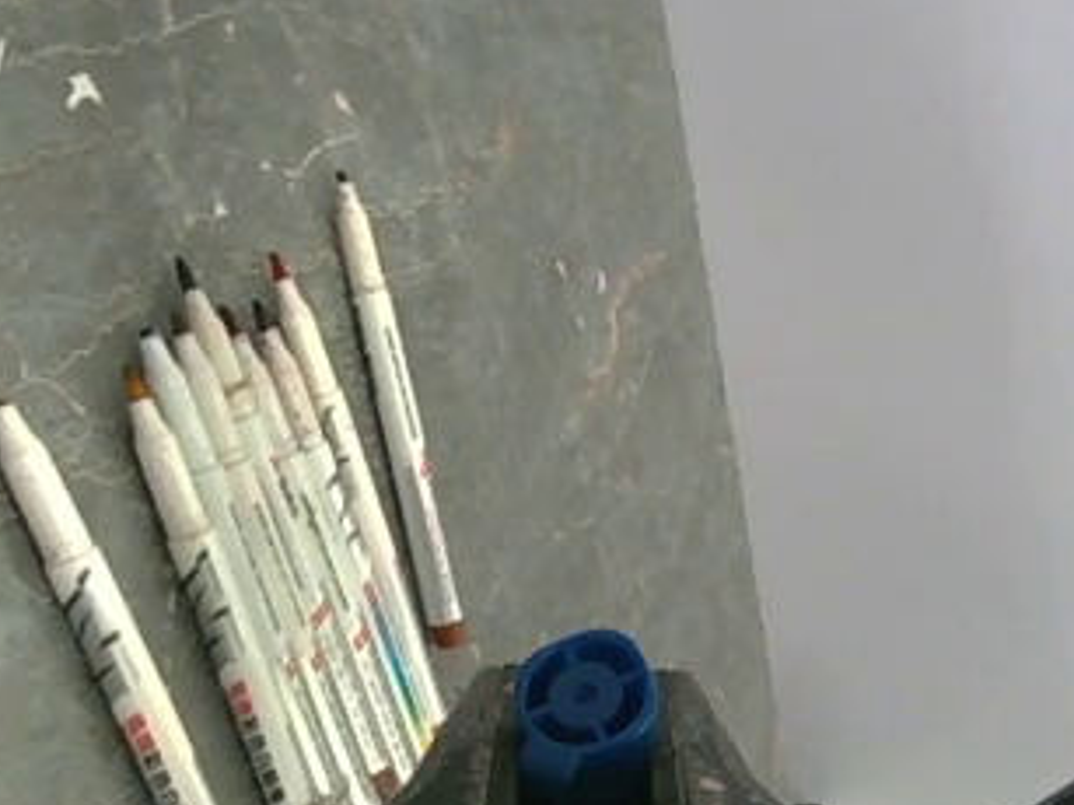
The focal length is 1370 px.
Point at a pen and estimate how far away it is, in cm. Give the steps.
Location: (372, 306)
Opposite edges: (344, 172), (451, 647)
Size in pixels = √((451 − 344)² + (647 − 172)²) = 487 px
Actual size ≈ 13.0 cm
Depth = focal length × actual size / size in pixels = 1370 × 13.0 / 487 = 36.6 cm
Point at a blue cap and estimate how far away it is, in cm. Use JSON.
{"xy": [592, 684], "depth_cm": 11.6}
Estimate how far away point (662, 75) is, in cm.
70.6
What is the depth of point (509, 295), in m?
0.470
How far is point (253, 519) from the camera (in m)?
0.292
